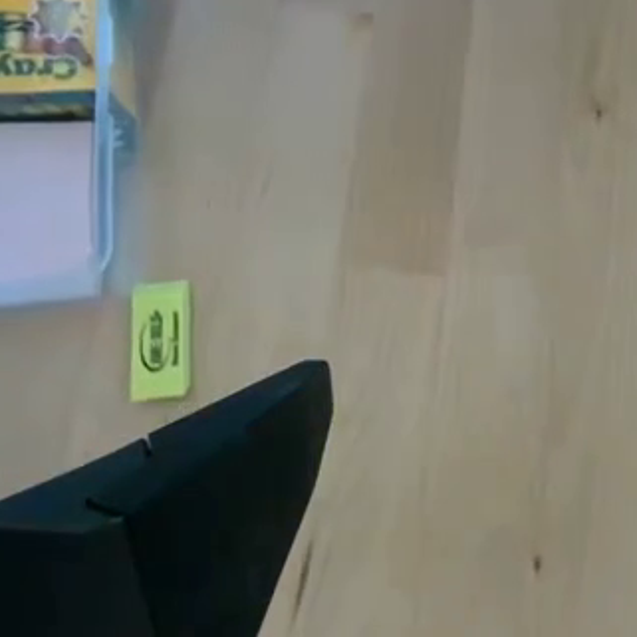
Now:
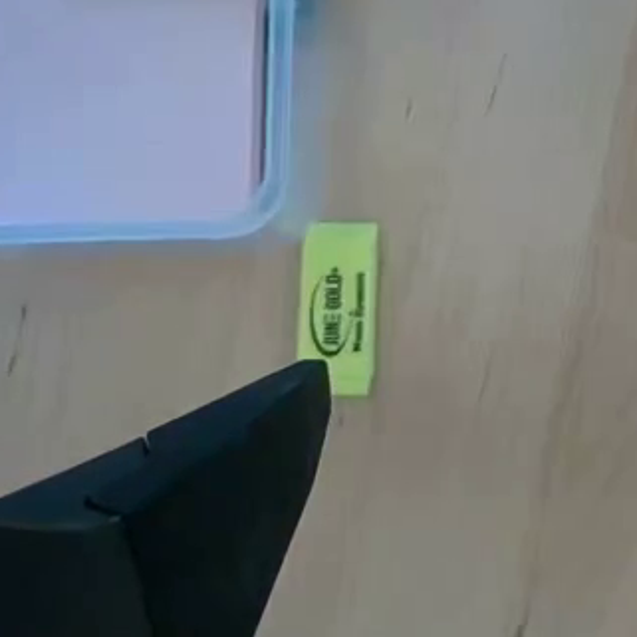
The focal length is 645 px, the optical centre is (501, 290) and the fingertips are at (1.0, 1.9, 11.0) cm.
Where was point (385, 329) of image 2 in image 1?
[195, 349]
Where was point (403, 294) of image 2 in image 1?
[208, 324]
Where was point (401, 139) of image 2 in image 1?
[202, 222]
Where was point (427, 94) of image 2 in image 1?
[219, 191]
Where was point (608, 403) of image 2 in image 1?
[356, 383]
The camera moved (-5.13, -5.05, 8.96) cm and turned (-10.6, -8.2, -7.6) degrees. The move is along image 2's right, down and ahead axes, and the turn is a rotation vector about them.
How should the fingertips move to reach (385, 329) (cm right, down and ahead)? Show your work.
Same point in image 1: (195, 349)
Lens distortion: small
Without the rotation = (195, 349) rotated by (10.6, 8.2, 7.6) degrees = (303, 196)
Parallax in y = 196 - 329 = -133 px
Pixels from centre = 196 - 290 = -94 px
Depth = (focal length * move down - pixels from centre * move ahead) / parallax = (645 * (-5.05) - (-94) * 8.96) / (-133) = (-3257.25 - (-842.24)) / (-133) = -2415.01 / (-133) = 18.2 cm
Right of the camera = (x - centre x) * depth / focal length = (385 - 501) * 18.2 / 645 = -3.3 cm
Down from the camera = (y - centre y) * depth / focal length = (329 - 290) * 18.2 / 645 = 1.1 cm
From the fingertips = (right, down, depth) - fingertips = (-3.3, 1.1, 18.2) - (1.0, 1.9, 11.0) = (-4.3, -0.8, 7.2) cm
Between the fingers? no
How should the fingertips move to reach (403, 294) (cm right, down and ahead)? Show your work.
Same point in image 1: (208, 324)
Lens distortion: small
Without the rotation = (208, 324) rotated by (10.6, 8.2, 7.6) degrees = (316, 174)
Parallax in y = 174 - 294 = -120 px
Pixels from centre = 174 - 290 = -116 px
Depth = (focal length * move down - pixels from centre * move ahead) / parallax = (645 * (-5.05) - (-116) * 8.96) / (-120) = (-3257.25 - (-1039.36)) / (-120) = -2217.89 / (-120) = 18.5 cm
Right of the camera = (x - centre x) * depth / focal length = (403 - 501) * 18.5 / 645 = -2.8 cm
Down from the camera = (y - centre y) * depth / focal length = (294 - 290) * 18.5 / 645 = 0.1 cm
From the fingertips = (right, down, depth) - fingertips = (-2.8, 0.1, 18.5) - (1.0, 1.9, 11.0) = (-3.8, -1.8, 7.5) cm
Between the fingers? no
